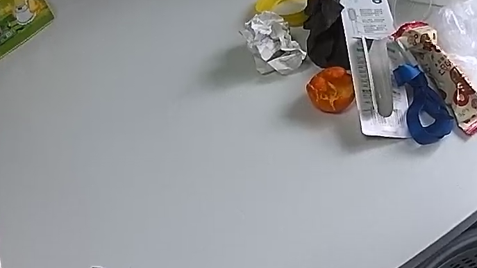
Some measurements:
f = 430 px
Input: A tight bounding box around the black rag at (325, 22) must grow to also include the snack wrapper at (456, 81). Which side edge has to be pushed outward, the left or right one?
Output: Right.
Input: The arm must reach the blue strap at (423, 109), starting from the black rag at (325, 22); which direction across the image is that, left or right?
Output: Right.
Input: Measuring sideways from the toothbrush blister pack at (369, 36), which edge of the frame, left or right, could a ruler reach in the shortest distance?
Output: Right.
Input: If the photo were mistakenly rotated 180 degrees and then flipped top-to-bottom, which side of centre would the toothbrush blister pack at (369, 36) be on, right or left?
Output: Left.
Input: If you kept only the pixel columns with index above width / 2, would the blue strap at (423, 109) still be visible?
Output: Yes.
